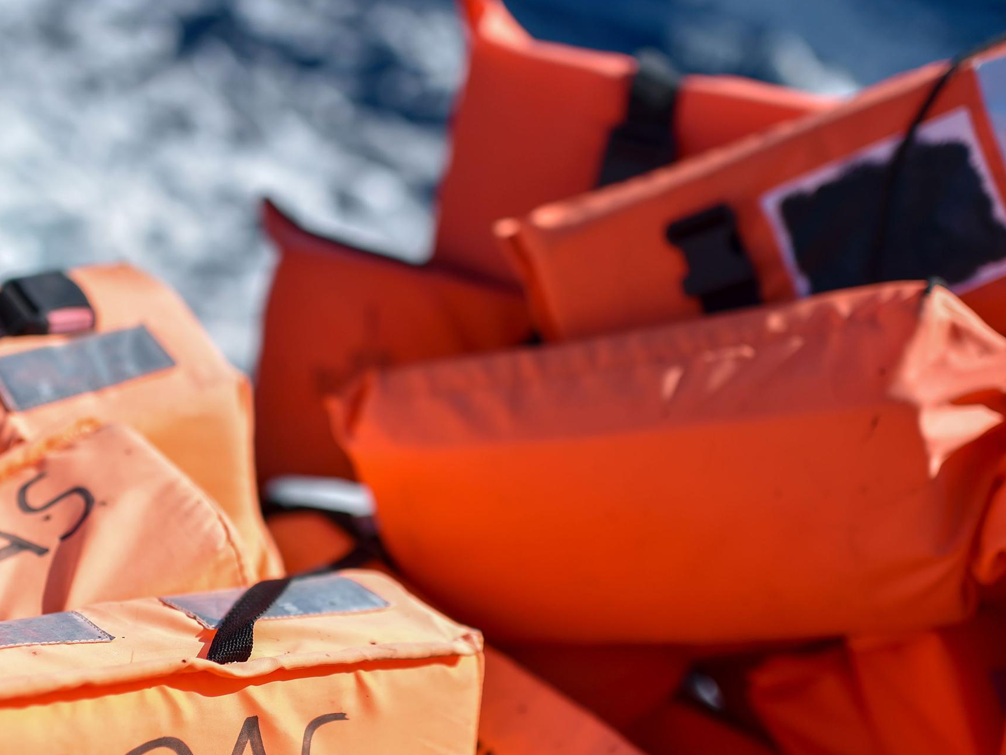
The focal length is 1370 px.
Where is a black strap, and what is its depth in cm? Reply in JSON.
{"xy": [272, 590], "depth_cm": 56.0}
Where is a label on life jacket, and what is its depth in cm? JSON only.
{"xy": [289, 602], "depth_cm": 55.4}
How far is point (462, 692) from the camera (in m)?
0.54
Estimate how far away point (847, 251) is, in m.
0.66
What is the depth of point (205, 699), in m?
0.49
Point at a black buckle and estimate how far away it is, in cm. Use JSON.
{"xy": [644, 123], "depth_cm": 78.7}
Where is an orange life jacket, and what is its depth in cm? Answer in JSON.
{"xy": [572, 127], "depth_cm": 81.5}
